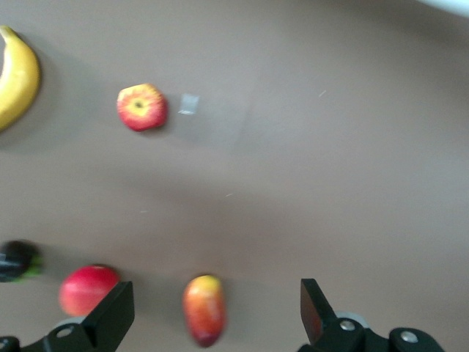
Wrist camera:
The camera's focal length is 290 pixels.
Is the target, the small red apple at (142, 105), left or right of where the fingers are? left
Does reaching the small grey square at (189, 102) mean moving the hand left or right? left
What would it take, sideways and vertically, for the arm to point at the yellow banana? [centimeters] No need to be exact. left 31, up 19
What is the projected distance from the fingertips to the small red apple at (142, 105) along the approach direction? [centimeters] No need to be exact. Digits only. 24
